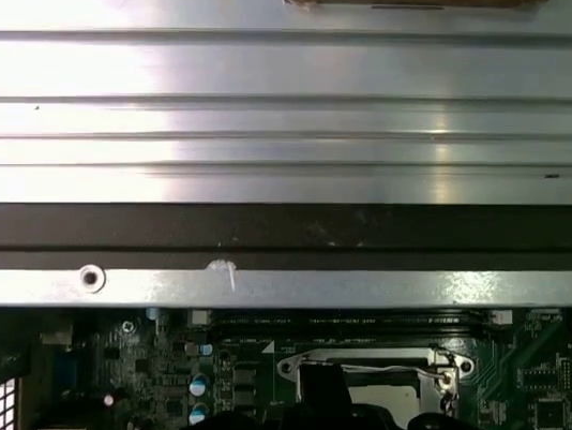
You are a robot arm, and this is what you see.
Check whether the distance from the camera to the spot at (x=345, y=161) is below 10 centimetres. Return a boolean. false
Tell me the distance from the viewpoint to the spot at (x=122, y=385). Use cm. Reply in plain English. Relative to the camera, the spot at (x=122, y=385) sits at a depth of 22.0 centimetres.
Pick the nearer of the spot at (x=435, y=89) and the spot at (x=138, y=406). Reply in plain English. Of the spot at (x=138, y=406) and the spot at (x=435, y=89), the one nearer the lens is the spot at (x=138, y=406).
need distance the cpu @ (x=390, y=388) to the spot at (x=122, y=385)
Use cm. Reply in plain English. The segment joining the cpu @ (x=390, y=388) and the spot at (x=122, y=385) has a length of 13.7 centimetres.
